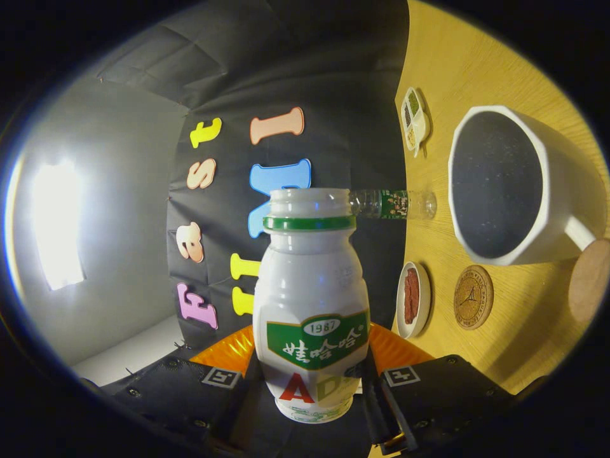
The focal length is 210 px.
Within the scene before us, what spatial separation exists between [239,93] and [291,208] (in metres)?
1.086

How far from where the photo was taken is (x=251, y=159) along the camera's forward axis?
34.15 inches

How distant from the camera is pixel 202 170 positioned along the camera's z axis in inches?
37.51

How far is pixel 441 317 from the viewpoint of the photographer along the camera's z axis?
0.240 m

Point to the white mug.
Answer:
[544,191]

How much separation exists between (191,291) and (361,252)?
3.166 feet

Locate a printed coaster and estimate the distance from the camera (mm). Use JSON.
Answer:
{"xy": [473, 296], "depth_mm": 161}

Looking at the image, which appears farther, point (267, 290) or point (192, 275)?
point (192, 275)

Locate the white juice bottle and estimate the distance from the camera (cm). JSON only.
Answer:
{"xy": [312, 299], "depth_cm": 7.2}

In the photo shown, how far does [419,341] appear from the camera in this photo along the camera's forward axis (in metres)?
0.299

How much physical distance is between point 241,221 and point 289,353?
88.3cm

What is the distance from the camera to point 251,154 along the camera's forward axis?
86.5 centimetres

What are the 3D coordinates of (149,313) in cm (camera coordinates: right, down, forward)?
(-129.4, 76.6, 120.4)

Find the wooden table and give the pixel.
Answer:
(494, 70)

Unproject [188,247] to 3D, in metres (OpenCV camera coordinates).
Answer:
(-0.647, 0.108, 1.024)

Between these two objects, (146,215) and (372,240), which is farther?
(146,215)

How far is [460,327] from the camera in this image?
17.3cm

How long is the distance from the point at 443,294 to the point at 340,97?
89.7 centimetres

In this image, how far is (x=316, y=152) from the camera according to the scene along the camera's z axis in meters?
0.783

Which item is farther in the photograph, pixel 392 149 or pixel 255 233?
pixel 255 233

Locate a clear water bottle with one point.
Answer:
[393,205]

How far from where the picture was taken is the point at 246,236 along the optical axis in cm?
90.1

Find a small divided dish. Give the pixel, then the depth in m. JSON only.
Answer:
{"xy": [413, 119], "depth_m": 0.382}
